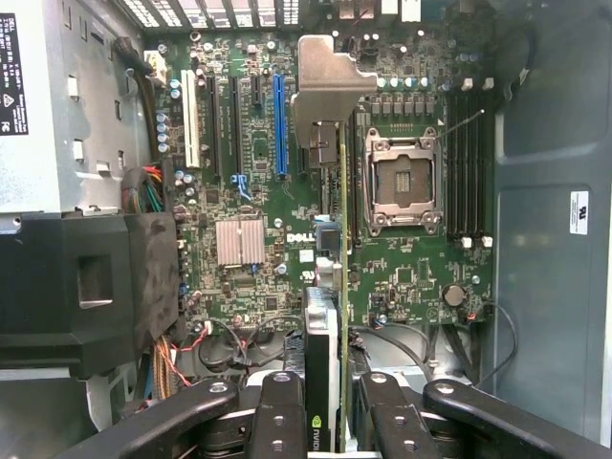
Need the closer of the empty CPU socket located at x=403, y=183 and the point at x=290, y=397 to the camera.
That's the point at x=290, y=397.

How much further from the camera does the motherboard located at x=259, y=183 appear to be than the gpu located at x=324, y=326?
9.1 in farther.

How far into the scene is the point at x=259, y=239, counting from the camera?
14.2 in.

